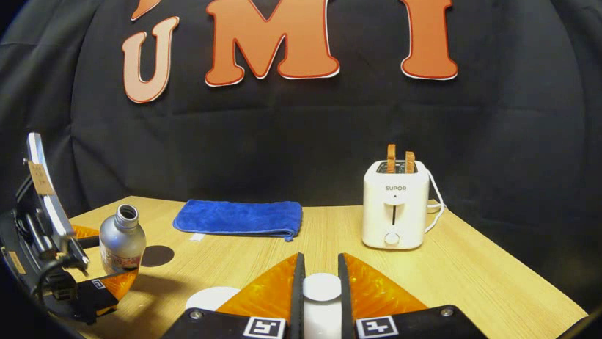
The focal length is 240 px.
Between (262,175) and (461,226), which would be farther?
(262,175)

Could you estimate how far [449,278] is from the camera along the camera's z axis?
0.878 ft

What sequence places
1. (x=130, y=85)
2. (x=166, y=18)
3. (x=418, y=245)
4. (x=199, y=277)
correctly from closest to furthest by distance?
(x=199, y=277) → (x=418, y=245) → (x=166, y=18) → (x=130, y=85)

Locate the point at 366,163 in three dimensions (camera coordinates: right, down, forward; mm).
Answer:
(166, -15, 577)

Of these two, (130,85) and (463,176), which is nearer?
(463,176)

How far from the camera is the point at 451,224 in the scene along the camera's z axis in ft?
1.442

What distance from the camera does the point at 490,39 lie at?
1.171 ft

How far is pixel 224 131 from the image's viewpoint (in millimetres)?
600

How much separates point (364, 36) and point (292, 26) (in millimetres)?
176

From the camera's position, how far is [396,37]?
17.15 inches

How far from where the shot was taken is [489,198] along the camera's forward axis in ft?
1.649

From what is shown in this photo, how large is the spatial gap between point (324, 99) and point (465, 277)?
511mm

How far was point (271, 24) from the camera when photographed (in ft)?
1.558

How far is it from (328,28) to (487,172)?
60.1 cm

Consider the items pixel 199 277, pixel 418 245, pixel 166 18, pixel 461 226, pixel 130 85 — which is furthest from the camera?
pixel 130 85

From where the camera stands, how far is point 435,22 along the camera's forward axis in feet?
1.269

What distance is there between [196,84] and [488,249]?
813 millimetres

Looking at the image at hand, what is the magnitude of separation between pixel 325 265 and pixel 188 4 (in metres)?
0.867

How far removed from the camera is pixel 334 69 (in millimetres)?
498

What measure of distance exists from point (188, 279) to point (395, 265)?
0.353 m

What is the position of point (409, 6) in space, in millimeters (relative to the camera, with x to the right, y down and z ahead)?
(258, -445, 388)

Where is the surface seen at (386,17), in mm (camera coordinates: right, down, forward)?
(201, -410, 419)

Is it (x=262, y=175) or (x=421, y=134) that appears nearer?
(x=421, y=134)
